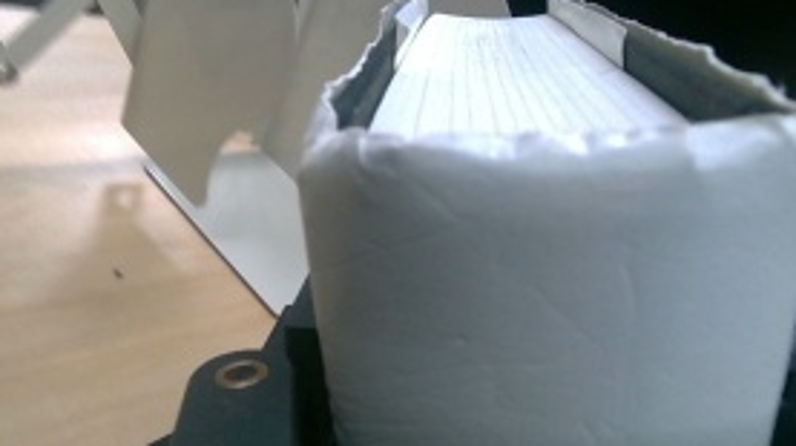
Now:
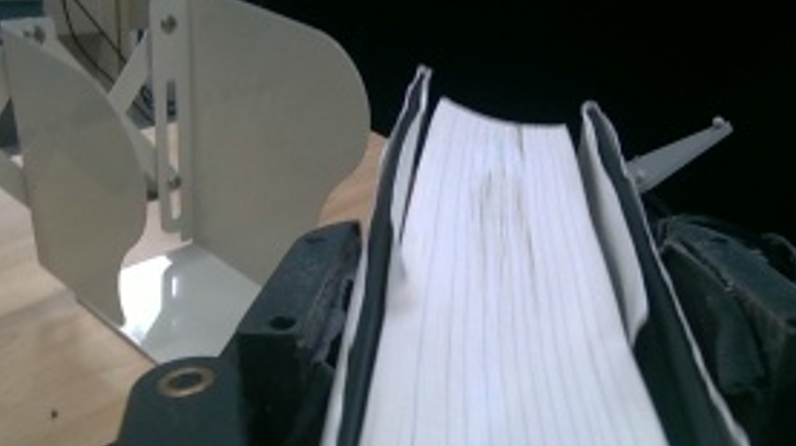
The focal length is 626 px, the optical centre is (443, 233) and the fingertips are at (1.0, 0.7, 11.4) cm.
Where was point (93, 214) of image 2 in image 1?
[190, 93]
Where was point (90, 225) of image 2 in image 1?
[185, 105]
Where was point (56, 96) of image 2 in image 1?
out of view
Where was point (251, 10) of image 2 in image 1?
out of view
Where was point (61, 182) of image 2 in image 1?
[171, 50]
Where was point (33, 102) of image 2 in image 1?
out of view
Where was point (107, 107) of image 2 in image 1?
out of view
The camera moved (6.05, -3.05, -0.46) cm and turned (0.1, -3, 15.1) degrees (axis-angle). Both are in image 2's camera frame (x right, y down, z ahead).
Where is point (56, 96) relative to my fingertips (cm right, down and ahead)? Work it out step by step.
Match in image 1: out of view, so can't triangulate
Depth by eye ≈ 27.0 cm
Right of the camera ≈ -16.9 cm
Down from the camera ≈ -6.0 cm
From the fingertips = (right, down, depth) - fingertips = (-16.9, -6.0, 27.0) - (1.0, 0.7, 11.4) = (-17.9, -6.7, 15.6) cm
Would closing now pinch that exact spot? no
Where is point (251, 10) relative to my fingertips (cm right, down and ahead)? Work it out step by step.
Match in image 1: out of view, so can't triangulate
Depth by eye ≈ 31.8 cm
Right of the camera = (x - centre x) · depth / focal length = (251 - 443) · 31.8 / 626 = -9.8 cm
Down from the camera = (y - centre y) · depth / focal length = (10 - 233) · 31.8 / 626 = -11.3 cm
From the fingertips = (right, down, depth) - fingertips = (-9.8, -11.3, 31.8) - (1.0, 0.7, 11.4) = (-10.8, -12.0, 20.4) cm
Would closing now pinch that exact spot? no
